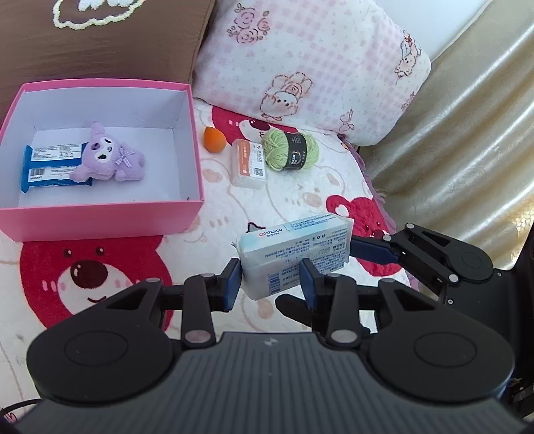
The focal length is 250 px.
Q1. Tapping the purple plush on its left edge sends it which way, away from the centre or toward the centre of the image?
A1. Toward the centre

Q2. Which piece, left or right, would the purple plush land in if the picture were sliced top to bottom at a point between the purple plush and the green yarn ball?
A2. Left

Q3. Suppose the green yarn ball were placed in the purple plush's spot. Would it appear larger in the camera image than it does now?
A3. Yes

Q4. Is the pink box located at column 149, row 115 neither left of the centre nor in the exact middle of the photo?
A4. No

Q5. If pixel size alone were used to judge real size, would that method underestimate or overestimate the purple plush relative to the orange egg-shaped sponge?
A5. Overestimate

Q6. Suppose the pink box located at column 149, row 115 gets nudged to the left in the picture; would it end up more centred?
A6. No

